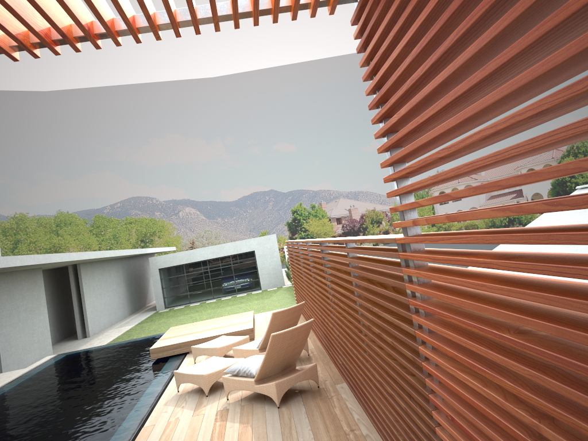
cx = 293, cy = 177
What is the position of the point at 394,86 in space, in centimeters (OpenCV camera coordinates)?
(50, -45, 249)

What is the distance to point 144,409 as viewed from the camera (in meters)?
6.62

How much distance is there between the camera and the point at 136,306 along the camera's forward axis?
2836cm

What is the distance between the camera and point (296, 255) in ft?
37.2

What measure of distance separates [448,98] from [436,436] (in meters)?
1.99

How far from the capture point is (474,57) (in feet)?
5.31

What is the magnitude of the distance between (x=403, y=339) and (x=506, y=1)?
7.16ft

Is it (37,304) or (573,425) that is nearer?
(573,425)

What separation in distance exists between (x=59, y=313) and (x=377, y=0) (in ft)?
73.9

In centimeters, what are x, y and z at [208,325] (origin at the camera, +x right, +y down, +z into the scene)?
(-190, 328, 1125)

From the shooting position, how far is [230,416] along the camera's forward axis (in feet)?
18.7

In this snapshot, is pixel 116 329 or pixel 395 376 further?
pixel 116 329

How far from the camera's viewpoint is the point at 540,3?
1.26m

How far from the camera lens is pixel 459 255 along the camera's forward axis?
6.83ft

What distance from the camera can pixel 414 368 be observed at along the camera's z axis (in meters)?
2.96

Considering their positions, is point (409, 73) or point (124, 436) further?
point (124, 436)

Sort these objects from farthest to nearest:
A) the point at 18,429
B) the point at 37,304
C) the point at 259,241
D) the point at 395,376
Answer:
the point at 259,241
the point at 37,304
the point at 18,429
the point at 395,376

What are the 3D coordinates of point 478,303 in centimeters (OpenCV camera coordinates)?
(69, 47, 190)

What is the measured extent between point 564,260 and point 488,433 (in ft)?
3.27

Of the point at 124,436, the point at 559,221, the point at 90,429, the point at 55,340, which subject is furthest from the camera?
the point at 55,340

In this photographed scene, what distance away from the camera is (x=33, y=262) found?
12996 mm

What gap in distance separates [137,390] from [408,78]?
23.2 ft

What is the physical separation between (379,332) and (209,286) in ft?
79.4
